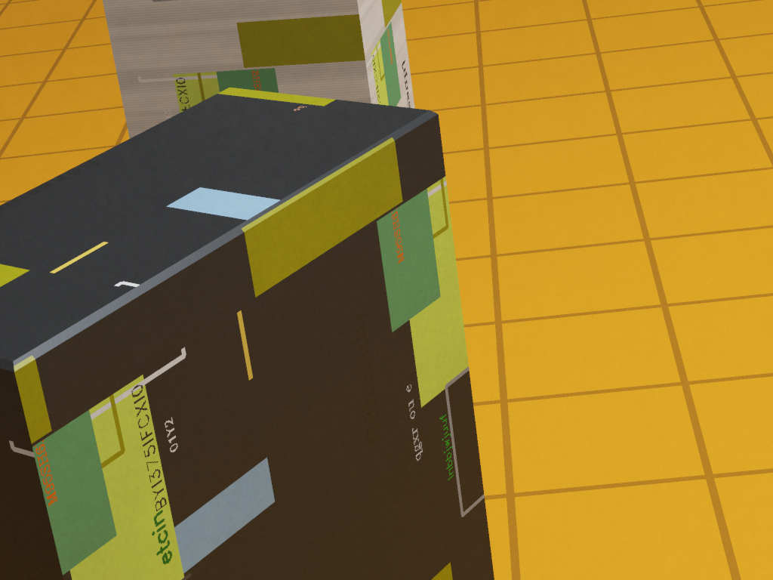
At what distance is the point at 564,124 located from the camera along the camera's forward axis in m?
0.750

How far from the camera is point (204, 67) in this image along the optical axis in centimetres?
33.9

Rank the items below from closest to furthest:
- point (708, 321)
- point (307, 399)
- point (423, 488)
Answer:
point (307, 399) → point (423, 488) → point (708, 321)

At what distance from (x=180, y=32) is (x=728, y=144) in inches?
16.03

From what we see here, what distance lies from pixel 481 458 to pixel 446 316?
246mm

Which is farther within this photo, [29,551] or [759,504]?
[759,504]

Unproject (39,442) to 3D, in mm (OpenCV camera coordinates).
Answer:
(-39, 17, 207)

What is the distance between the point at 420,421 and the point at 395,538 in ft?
0.057

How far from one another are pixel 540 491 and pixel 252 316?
0.270 m

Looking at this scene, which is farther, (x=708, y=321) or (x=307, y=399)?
(x=708, y=321)

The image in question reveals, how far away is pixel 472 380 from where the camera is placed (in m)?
0.557

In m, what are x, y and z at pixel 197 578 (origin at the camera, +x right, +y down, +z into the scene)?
(-0.024, 0.037, 0.234)

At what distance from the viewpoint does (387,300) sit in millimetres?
259

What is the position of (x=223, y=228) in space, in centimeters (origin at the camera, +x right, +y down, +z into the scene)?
(-2.1, -0.8, 23.1)

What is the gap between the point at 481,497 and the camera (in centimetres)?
28.8

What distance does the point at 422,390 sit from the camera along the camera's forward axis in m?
0.270

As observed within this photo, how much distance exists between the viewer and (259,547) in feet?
0.798

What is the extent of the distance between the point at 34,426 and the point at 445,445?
0.087 meters

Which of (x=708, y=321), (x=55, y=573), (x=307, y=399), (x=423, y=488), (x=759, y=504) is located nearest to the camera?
(x=55, y=573)

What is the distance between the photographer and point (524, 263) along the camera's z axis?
0.630m

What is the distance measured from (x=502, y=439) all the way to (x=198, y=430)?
0.299 meters

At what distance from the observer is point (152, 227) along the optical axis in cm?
23.4
